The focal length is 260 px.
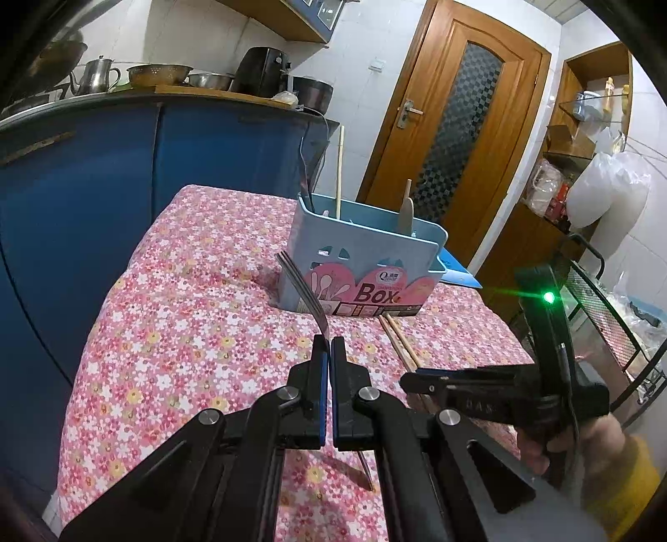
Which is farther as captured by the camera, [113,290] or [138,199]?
[138,199]

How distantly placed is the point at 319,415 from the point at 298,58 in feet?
6.066

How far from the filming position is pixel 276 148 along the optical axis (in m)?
0.915

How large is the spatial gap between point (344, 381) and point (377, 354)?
0.557ft

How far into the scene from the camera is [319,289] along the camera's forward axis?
25.8 cm

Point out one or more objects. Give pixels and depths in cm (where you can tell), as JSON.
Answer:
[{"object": "wooden door", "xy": [458, 146], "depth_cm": 120.7}, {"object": "light blue utensil box", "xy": [362, 267], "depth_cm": 25.0}, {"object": "metal fork", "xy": [300, 284]}]

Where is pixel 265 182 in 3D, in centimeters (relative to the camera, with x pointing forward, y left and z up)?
(98.0, 27.5, 39.2)

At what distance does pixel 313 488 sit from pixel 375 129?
1.624 meters

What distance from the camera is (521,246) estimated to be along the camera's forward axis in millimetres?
1063

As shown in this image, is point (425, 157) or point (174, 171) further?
point (425, 157)

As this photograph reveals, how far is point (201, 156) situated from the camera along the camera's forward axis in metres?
0.556

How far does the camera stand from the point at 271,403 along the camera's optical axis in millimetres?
72

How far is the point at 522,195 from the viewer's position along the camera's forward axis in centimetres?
112.3

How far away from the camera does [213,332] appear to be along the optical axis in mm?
210

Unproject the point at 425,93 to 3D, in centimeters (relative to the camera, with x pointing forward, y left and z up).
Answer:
(106.9, -50.6, 101.4)

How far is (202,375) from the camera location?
0.171 m

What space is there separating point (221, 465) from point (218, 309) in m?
0.197

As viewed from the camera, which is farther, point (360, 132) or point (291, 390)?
point (360, 132)
